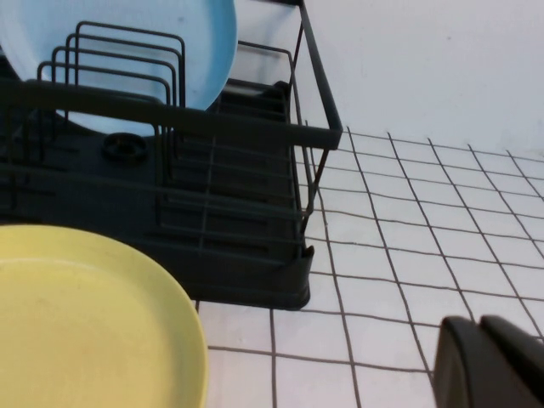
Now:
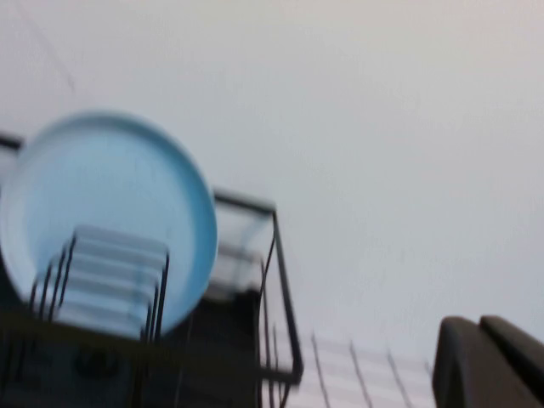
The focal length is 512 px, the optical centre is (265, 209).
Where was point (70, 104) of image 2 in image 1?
out of view
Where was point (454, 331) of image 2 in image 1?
on the gripper
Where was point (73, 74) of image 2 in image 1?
out of view
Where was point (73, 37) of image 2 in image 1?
out of view
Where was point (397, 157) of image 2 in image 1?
out of view
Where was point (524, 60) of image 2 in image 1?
out of view
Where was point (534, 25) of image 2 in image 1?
out of view
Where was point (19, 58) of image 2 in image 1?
out of view
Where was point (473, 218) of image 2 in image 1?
out of view
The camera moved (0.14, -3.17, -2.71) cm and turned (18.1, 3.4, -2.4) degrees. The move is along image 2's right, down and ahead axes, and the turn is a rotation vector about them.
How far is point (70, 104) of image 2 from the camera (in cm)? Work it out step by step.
Same point in image 1: out of view, so can't triangulate
Estimated depth ≈ 46.6 cm
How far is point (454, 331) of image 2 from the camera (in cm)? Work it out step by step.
Same point in image 1: it moves with the camera, so can't triangulate
Estimated depth ≈ 10.5 cm
